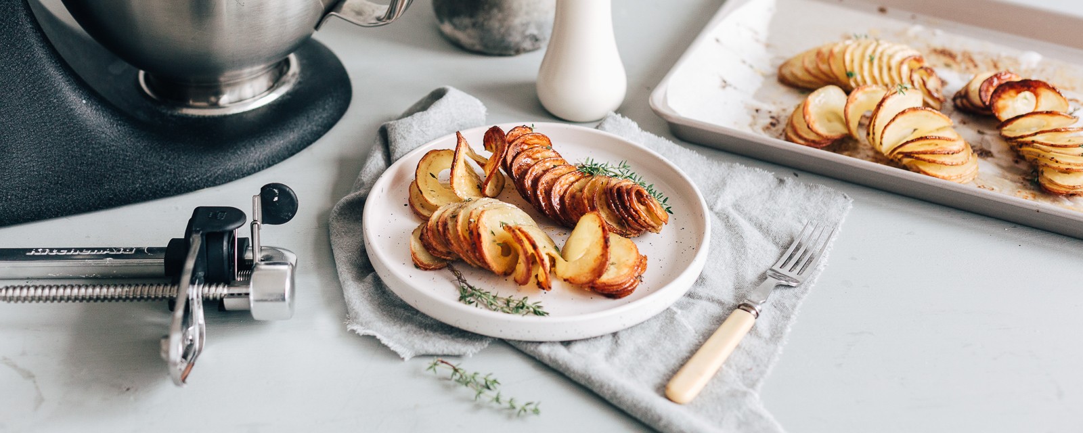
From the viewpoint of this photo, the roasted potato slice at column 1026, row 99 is 97.2 cm away.
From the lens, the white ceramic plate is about 73.0 cm away.
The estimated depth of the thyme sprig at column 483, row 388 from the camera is 68.6 cm.
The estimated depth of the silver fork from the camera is 72.4 cm.
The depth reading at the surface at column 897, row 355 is 73.0 cm.
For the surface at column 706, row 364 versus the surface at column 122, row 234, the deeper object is the surface at column 122, row 234.
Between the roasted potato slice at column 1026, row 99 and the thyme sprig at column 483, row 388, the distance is 62.5 cm.
